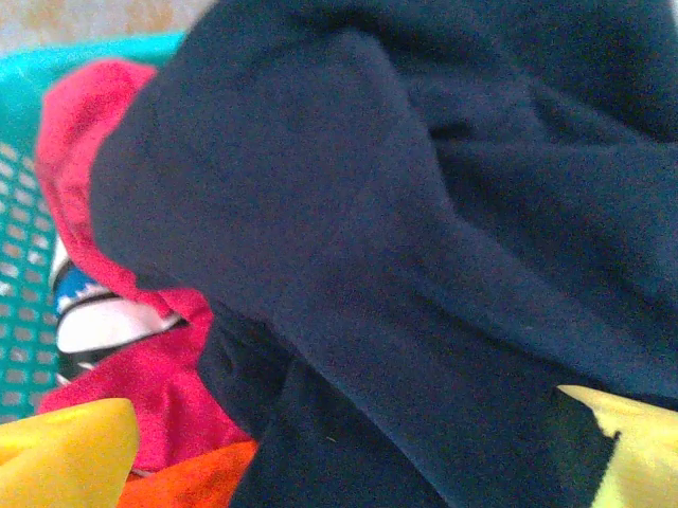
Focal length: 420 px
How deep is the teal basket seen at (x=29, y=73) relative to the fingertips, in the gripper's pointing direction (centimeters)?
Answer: 16.9
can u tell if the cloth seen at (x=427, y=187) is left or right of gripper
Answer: right
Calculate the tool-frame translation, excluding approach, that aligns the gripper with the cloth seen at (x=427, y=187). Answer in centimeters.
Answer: right by 2.6 and up by 3.6
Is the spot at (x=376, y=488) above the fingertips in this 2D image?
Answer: no
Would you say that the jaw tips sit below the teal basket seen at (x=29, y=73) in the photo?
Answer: yes
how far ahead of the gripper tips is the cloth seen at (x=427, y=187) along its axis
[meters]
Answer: 0.050
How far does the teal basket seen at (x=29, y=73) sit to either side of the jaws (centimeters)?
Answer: left by 16.7
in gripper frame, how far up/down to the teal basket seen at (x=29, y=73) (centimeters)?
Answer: up by 6.3
